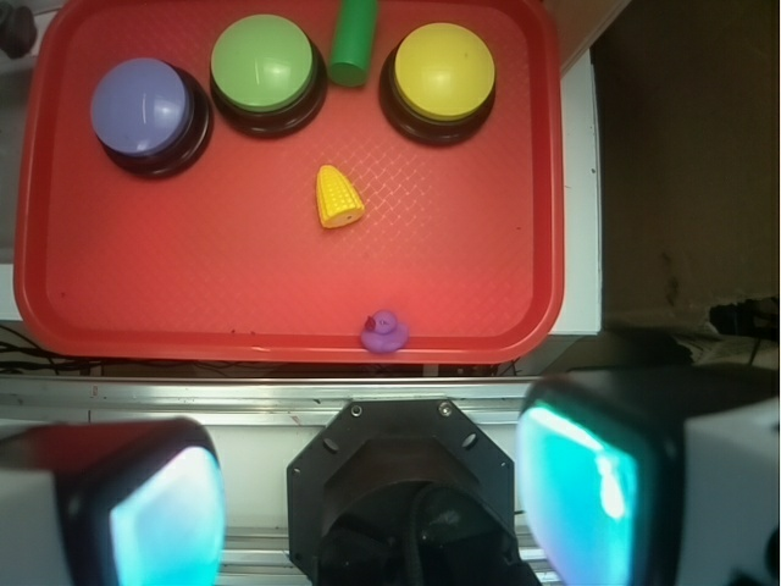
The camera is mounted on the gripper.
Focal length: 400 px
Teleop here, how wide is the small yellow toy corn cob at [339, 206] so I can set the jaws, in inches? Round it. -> Roughly 1 in
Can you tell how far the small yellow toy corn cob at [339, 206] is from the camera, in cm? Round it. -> Roughly 27 cm
